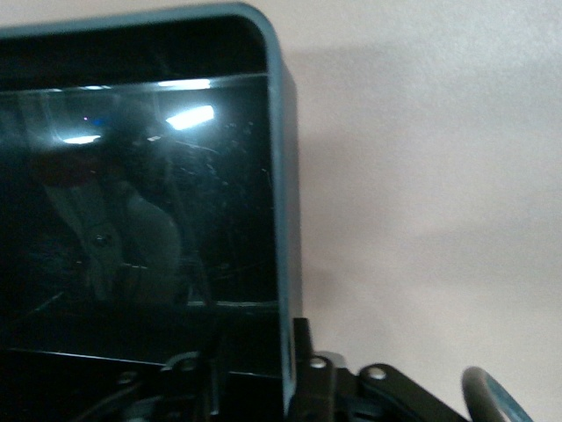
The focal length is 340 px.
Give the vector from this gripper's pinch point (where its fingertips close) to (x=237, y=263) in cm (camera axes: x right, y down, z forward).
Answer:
(-2.2, -2.4, 7.7)

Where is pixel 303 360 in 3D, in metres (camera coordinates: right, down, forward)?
(0.007, 0.053, 0.121)

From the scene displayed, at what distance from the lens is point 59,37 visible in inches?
4.70

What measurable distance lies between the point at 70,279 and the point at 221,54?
222 millimetres

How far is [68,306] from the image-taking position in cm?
27.6

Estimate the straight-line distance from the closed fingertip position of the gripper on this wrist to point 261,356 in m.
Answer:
0.10

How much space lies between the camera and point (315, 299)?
9.65 inches

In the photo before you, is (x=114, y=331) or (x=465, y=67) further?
(x=114, y=331)

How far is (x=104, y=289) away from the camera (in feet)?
0.87

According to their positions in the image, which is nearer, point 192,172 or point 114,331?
point 192,172

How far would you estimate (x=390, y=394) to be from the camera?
0.10 m

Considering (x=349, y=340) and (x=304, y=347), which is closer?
(x=304, y=347)

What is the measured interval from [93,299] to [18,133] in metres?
0.14

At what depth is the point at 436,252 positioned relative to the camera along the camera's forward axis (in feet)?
0.72

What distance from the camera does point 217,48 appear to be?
14.2cm

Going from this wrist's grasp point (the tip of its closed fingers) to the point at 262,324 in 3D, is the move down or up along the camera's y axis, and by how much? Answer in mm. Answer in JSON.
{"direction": "down", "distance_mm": 23}

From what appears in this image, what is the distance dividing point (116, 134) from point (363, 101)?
0.16 meters

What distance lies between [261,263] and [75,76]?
0.16m

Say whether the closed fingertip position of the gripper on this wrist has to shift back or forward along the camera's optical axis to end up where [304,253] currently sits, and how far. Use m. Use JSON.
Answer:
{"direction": "forward", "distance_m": 0.069}

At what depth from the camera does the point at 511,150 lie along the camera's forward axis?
193 millimetres

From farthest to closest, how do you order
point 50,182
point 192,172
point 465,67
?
point 50,182 > point 192,172 > point 465,67

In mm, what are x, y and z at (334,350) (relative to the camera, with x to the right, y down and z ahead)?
(38, 102, 251)

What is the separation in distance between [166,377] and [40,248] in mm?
220

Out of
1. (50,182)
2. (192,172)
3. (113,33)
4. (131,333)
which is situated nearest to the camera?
(113,33)

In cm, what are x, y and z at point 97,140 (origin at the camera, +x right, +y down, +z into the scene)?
(-12.7, -5.0, 23.2)

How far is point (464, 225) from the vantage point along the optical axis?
21.0 centimetres
